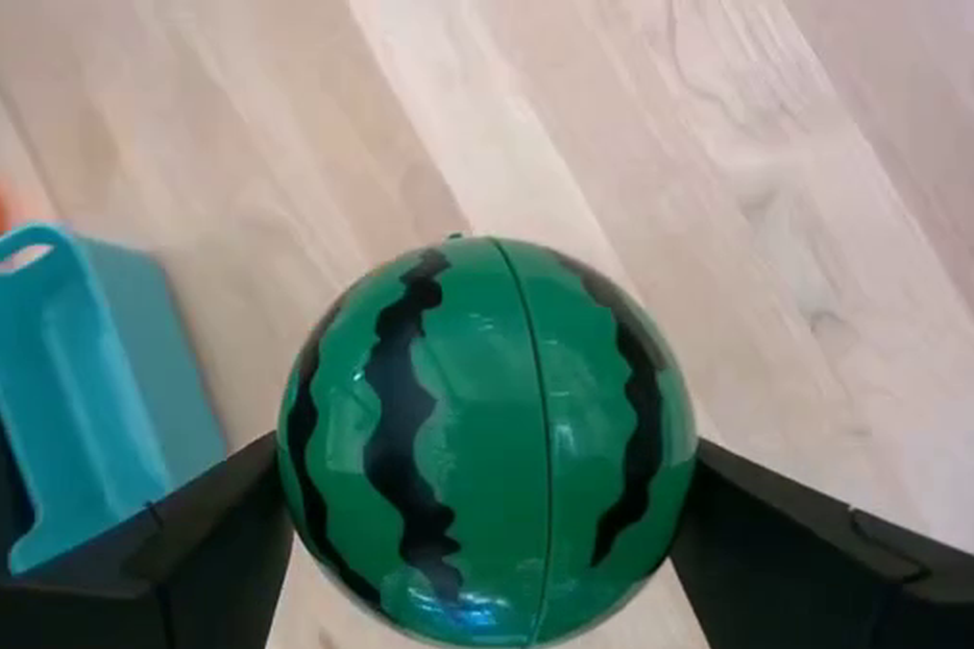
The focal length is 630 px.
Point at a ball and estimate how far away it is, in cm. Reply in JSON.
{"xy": [490, 438], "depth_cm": 6.6}
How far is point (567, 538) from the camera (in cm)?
6.6
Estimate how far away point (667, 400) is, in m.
0.074
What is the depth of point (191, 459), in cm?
27.8
